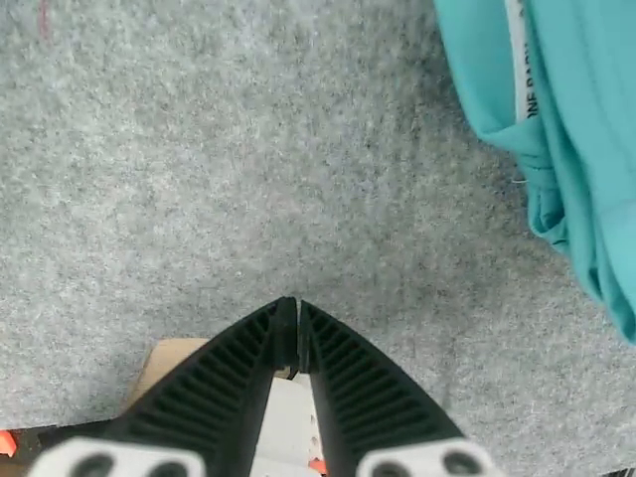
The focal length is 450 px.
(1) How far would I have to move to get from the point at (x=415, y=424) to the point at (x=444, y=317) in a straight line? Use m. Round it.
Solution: 0.15 metres
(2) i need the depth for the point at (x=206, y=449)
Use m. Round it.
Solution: 0.08 metres
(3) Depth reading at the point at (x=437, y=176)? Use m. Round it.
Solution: 0.20 metres
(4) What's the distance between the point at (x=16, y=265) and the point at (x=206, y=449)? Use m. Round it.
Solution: 0.20 metres
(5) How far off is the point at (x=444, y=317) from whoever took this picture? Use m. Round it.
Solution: 0.23 metres
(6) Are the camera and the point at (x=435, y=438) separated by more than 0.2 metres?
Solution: no
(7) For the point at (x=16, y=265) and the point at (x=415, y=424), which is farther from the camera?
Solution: the point at (x=16, y=265)
